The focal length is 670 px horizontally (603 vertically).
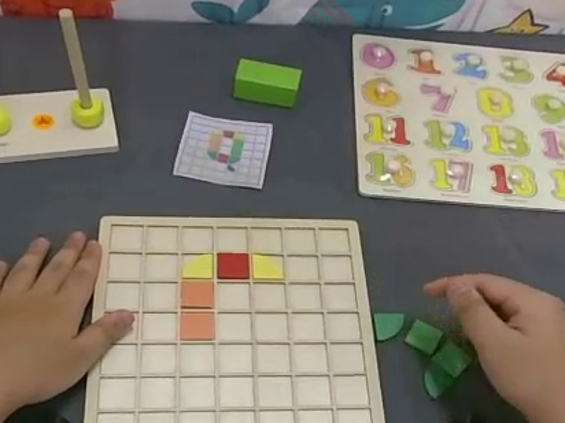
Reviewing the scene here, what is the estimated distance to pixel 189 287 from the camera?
53.9 cm

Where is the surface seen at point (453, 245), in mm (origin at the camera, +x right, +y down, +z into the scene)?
(152, 34, 594)

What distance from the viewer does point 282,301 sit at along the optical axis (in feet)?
1.786

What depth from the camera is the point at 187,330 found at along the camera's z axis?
1.702ft

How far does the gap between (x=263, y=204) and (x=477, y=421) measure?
27.1 cm

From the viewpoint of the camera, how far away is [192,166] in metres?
0.618

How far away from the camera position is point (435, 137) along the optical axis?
667mm

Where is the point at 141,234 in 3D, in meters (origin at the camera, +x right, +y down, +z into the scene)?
(-0.120, 0.023, 0.566)

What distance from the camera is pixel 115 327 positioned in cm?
49.1

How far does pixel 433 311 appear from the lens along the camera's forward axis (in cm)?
54.9

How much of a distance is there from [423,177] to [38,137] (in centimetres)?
35.7

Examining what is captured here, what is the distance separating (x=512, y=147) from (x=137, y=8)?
41.5 cm

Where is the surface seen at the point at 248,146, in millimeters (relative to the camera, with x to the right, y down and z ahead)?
(-32, -67, 639)

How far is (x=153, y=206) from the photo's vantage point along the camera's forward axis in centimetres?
58.4

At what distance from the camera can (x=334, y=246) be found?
578mm
